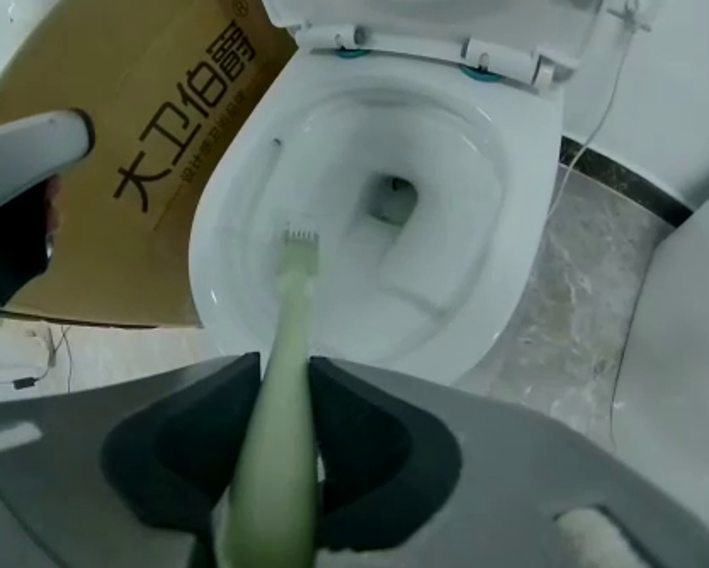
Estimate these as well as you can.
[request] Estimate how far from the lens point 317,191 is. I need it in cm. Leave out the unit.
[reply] 37.0
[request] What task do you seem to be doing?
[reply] Scrubbing a toilet bowl.
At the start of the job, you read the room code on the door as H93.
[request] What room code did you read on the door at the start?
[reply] The room code on the door was H93.
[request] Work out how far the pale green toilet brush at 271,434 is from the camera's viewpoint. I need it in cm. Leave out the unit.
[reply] 9.3
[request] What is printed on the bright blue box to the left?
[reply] The box is brown, with dark Chinese characters.
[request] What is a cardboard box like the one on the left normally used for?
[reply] It is used for packing, shipping or storing goods.
